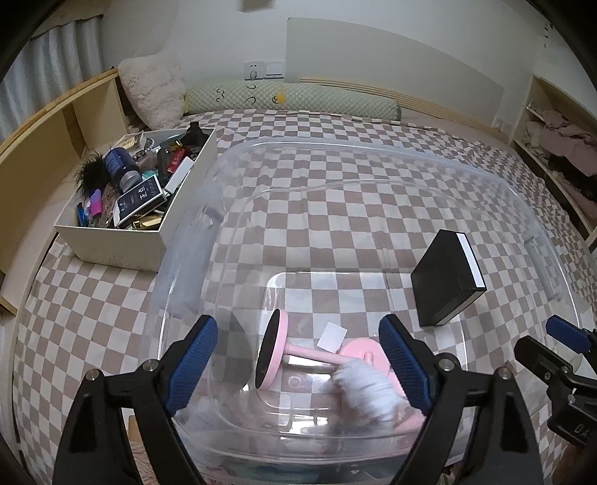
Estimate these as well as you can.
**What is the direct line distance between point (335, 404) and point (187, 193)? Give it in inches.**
14.8 inches

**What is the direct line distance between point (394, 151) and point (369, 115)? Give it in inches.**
28.1 inches

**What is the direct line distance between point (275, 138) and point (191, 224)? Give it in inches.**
5.0 inches

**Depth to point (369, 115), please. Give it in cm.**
73.6 centimetres

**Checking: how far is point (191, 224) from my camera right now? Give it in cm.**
13.8 centimetres

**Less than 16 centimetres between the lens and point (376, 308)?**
no

